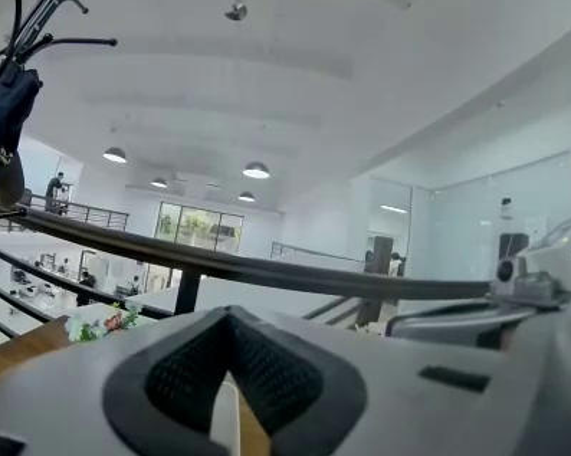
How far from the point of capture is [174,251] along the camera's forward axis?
57.7 cm

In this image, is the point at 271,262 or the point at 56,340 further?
the point at 271,262

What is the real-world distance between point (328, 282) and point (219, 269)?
33.8 centimetres

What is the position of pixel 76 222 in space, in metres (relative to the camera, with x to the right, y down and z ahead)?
(-0.676, -0.001, 0.505)

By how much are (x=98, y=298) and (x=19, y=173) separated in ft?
1.582

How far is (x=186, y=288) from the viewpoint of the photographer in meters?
0.597

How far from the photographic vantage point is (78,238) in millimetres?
497

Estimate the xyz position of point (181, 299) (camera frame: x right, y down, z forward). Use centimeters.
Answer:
(-29.8, 22.6, 59.2)

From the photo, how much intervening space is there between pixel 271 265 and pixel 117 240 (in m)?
0.482

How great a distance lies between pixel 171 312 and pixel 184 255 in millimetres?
199

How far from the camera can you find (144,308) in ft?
1.865

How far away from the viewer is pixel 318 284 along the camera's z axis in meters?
0.690

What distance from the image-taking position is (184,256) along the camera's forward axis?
58.3cm

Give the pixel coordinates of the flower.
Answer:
[98,324]

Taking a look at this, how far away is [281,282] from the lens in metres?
0.662

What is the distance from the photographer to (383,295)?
0.752 meters
